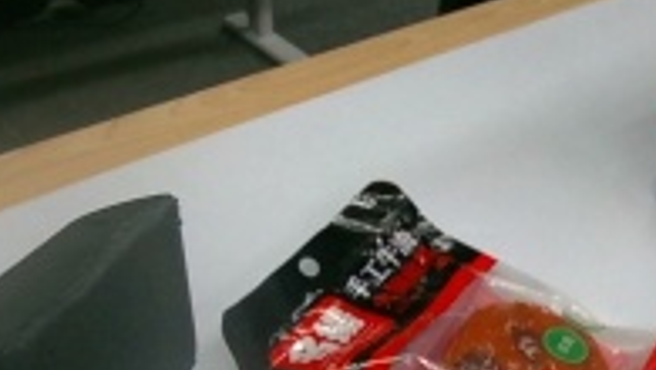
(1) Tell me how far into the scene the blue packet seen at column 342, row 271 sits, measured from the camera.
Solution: Not in frame.
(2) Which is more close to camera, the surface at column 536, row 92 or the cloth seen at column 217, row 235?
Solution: Not visible.
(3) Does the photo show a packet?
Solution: Yes.
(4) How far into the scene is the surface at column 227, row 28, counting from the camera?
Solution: 80.8 inches.
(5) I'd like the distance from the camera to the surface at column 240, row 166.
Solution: 15.1 inches.
